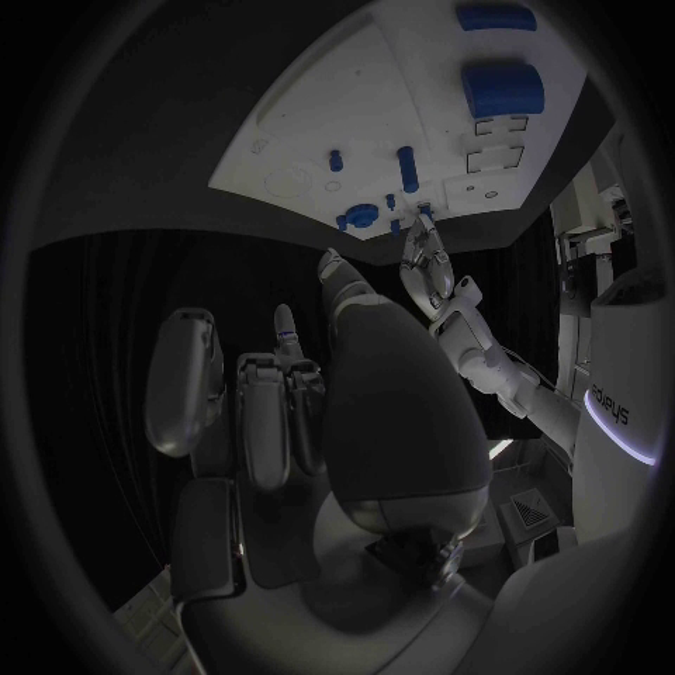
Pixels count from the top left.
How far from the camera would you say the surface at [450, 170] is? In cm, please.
19.0 cm
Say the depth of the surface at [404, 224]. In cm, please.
38.4 cm
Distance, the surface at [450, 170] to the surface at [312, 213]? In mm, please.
227 mm
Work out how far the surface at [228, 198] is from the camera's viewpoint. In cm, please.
21.9 cm
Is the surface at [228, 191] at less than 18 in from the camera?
yes
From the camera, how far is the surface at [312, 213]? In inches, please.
12.0 in
